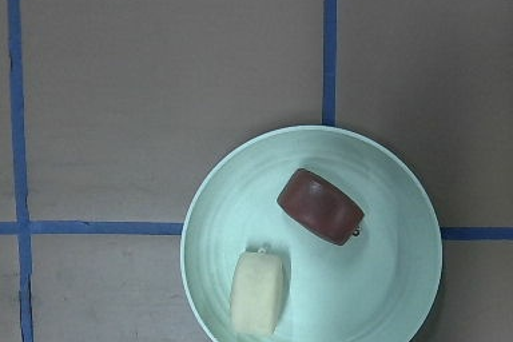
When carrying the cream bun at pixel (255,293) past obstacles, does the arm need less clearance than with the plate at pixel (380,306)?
Yes.
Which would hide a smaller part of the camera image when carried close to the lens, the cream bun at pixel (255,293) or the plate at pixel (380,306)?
The cream bun.
